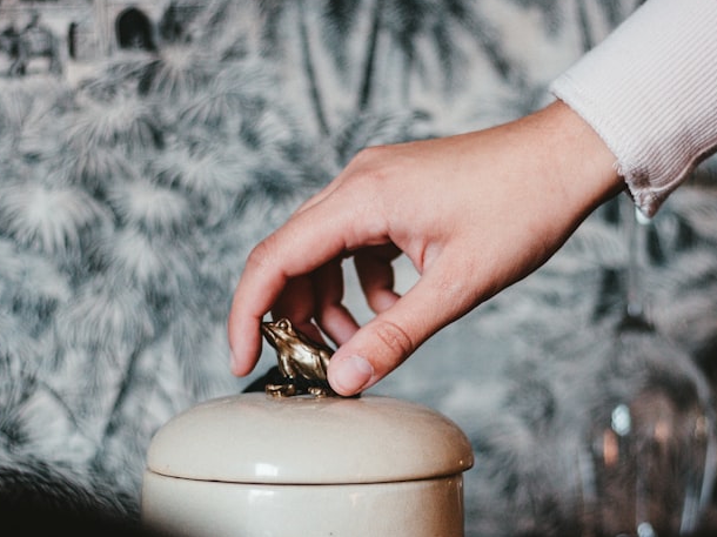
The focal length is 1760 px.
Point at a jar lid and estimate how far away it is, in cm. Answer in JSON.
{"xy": [308, 441], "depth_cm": 63.6}
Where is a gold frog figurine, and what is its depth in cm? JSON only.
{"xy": [296, 360], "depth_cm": 69.0}
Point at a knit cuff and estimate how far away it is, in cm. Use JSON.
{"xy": [672, 87], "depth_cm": 72.5}
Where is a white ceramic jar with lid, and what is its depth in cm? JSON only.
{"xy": [317, 519], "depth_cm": 63.5}
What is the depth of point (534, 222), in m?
0.714
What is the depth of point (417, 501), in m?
0.648
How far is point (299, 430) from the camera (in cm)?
63.9
